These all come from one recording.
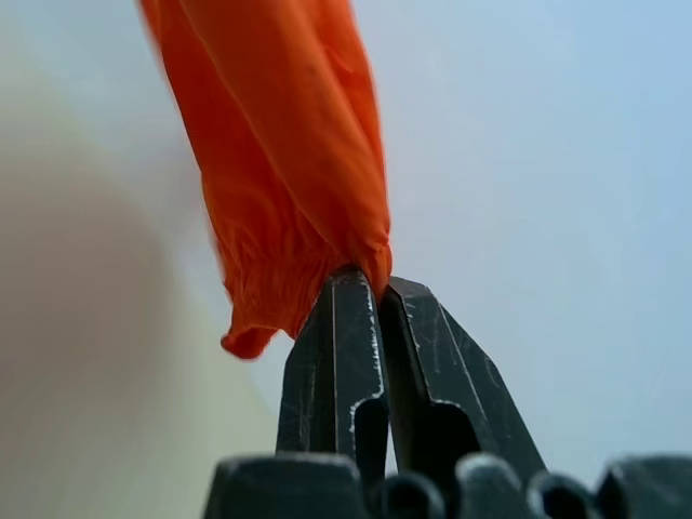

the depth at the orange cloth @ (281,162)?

About 8.7 cm

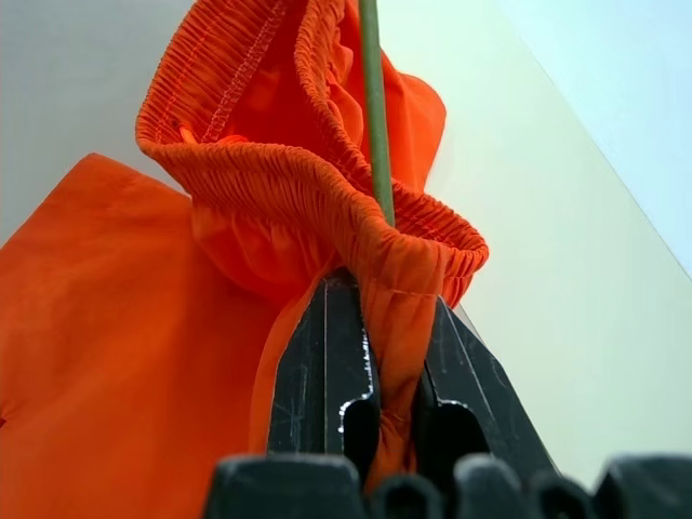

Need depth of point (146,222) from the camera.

About 19.8 cm

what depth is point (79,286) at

About 18.0 cm

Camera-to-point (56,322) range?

About 17.3 cm

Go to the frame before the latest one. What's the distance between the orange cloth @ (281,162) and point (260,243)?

About 4.2 cm

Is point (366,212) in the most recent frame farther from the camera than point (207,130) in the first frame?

No

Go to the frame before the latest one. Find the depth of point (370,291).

About 7.5 cm

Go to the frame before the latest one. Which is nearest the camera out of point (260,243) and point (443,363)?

Point (443,363)

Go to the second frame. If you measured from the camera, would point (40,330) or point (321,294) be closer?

Point (321,294)

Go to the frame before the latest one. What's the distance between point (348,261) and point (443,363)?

About 3.0 cm

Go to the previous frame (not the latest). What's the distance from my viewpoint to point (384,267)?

About 8.6 cm

